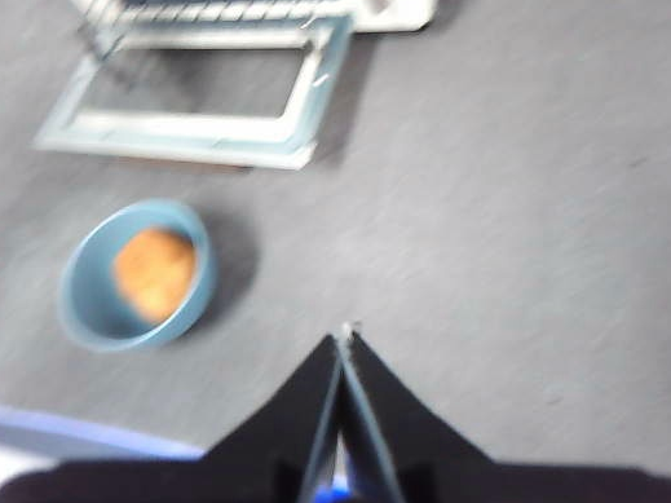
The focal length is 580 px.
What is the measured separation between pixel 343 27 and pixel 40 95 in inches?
14.86

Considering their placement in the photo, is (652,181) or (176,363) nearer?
(652,181)

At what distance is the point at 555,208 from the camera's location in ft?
1.387

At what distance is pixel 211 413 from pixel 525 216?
0.902 ft

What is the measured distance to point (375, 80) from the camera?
0.529m

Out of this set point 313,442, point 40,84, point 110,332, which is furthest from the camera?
point 40,84

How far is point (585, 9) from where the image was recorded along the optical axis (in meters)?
0.489

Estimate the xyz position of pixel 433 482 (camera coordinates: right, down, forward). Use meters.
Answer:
(0.010, 0.023, 0.058)

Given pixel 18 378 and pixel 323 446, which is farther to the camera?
pixel 18 378

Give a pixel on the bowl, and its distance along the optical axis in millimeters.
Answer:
(84,301), 468 millimeters

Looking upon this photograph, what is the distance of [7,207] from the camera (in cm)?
60.4

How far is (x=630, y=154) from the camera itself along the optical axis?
422 millimetres

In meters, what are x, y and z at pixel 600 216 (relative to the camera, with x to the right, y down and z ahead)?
(0.187, -0.025, 0.410)

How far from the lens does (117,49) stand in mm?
654

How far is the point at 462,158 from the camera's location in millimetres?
465

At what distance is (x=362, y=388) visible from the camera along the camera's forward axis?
4.01 inches

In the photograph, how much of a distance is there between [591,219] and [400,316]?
15.2 centimetres
